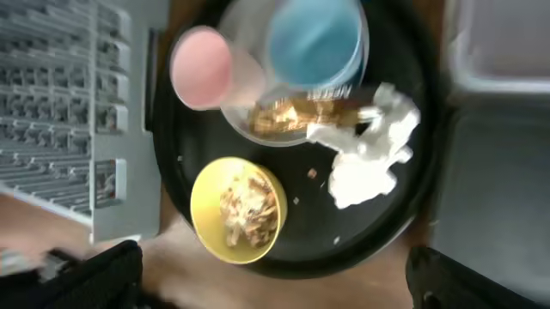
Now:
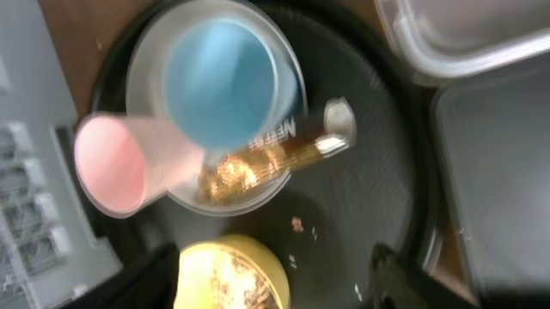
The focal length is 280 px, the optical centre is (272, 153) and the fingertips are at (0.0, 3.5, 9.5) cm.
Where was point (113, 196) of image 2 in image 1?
[188, 94]
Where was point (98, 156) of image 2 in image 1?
[196, 59]
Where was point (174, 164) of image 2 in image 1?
[244, 88]
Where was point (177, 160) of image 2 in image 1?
[247, 87]
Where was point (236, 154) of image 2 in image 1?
[292, 100]
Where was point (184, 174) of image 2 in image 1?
[240, 102]
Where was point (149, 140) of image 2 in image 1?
[240, 62]
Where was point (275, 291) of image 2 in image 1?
[279, 213]
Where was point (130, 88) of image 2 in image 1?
[229, 17]
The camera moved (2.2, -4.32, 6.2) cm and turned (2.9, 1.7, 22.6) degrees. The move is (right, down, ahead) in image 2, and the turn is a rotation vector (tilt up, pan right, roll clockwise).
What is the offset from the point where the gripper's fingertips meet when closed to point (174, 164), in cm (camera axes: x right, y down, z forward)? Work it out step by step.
Match in image 1: (244, 88)
Lens distortion: small
Without the rotation = (244, 88) rotated by (-2.9, -1.7, -22.6) degrees = (216, 119)
Shift in y = 119 - 164 = -45 px
Pixels from centre = 119 - 153 = -34 px
Depth = (focal length * move down - pixels from centre * move ahead) / shift = (280 * (-4.32) - (-34) * 6.2) / (-45) = (-1209.6 - (-210.8)) / (-45) = -998.8 / (-45) = 22.2 cm
Right of the camera = (x - centre x) * depth / focal length = (174 - 272) * 22.2 / 280 = -7.8 cm
Down from the camera = (y - centre y) * depth / focal length = (164 - 153) * 22.2 / 280 = 0.9 cm
Offset = (right, down, depth) - fingertips = (-7.8, 0.9, 22.2) - (0.0, 3.5, 9.5) = (-7.8, -2.6, 12.7) cm
Would closing now pinch that exact spot? no
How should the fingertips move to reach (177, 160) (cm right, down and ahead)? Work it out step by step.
Match in image 1: (247, 87)
Lens distortion: small
Without the rotation = (247, 87) rotated by (-2.9, -1.7, -22.6) degrees = (218, 117)
Shift in y = 117 - 160 = -43 px
Pixels from centre = 117 - 153 = -36 px
Depth = (focal length * move down - pixels from centre * move ahead) / shift = (280 * (-4.32) - (-36) * 6.2) / (-43) = (-1209.6 - (-223.2)) / (-43) = -986.4 / (-43) = 22.9 cm
Right of the camera = (x - centre x) * depth / focal length = (177 - 272) * 22.9 / 280 = -7.8 cm
Down from the camera = (y - centre y) * depth / focal length = (160 - 153) * 22.9 / 280 = 0.6 cm
Offset = (right, down, depth) - fingertips = (-7.8, 0.6, 22.9) - (0.0, 3.5, 9.5) = (-7.8, -2.9, 13.4) cm
Would closing now pinch that exact spot? no
